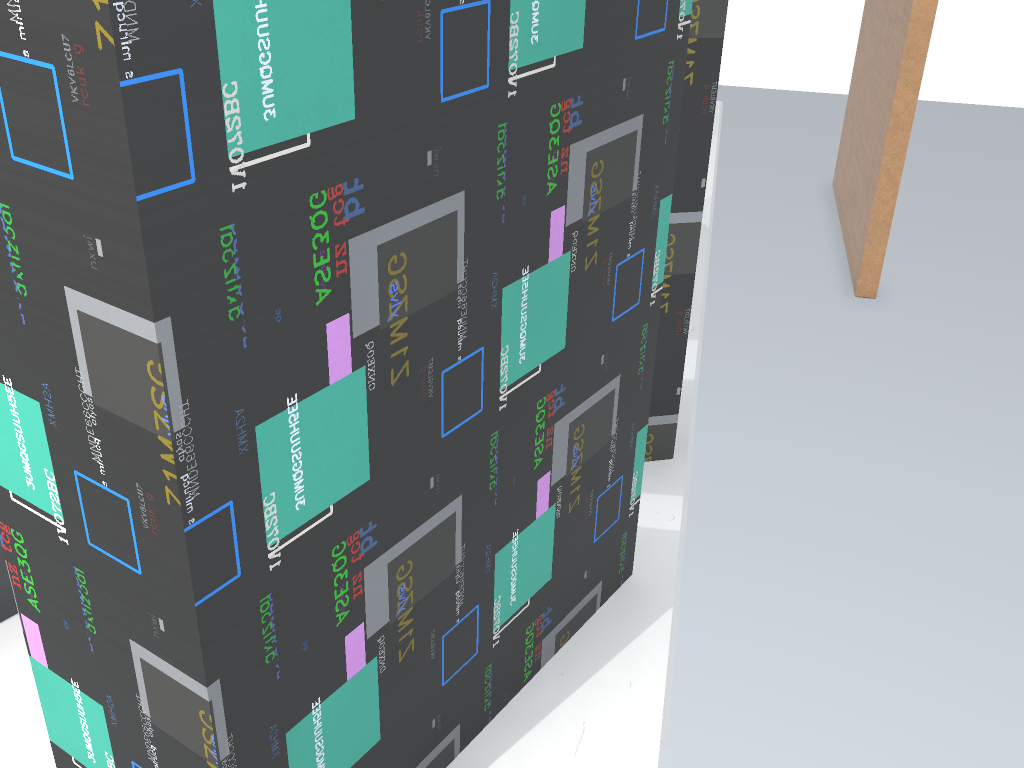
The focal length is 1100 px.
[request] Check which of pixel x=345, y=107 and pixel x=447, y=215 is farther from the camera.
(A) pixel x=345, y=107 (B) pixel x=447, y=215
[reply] (B)
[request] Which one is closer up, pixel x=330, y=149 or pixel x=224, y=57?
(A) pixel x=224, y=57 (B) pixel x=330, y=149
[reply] (A)
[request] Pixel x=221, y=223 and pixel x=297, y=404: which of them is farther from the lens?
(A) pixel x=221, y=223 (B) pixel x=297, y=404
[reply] (B)
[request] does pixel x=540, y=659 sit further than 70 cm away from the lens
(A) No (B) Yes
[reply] (A)
